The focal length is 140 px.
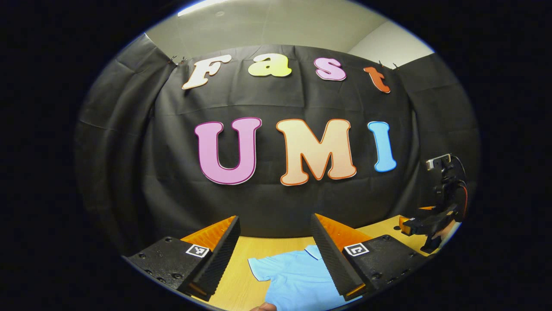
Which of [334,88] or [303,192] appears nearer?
[303,192]

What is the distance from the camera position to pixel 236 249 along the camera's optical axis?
44.4 cm

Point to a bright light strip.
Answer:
(200, 6)

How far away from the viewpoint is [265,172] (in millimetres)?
540

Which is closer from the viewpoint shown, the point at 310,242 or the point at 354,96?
the point at 310,242

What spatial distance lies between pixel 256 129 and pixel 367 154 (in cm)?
50.2

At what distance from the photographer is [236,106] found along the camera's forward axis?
583 millimetres

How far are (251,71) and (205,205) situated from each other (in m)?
0.846

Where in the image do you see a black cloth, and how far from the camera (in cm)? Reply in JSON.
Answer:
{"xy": [276, 203], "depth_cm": 53.4}

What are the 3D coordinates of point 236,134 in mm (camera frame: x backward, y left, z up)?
(-555, 167, 110)

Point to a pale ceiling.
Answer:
(267, 26)

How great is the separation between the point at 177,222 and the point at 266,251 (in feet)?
1.642

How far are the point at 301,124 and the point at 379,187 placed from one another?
50.2 centimetres

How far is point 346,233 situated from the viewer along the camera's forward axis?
0.294 ft

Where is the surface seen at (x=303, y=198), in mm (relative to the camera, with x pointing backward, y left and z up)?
(-528, -114, -189)

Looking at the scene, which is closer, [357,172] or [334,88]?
[357,172]

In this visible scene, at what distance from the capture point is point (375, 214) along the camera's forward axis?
1.668ft

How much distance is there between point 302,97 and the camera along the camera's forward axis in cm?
58.8

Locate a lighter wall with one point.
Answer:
(388, 41)

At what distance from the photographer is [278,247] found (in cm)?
46.5

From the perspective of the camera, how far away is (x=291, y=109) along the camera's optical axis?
0.577 meters
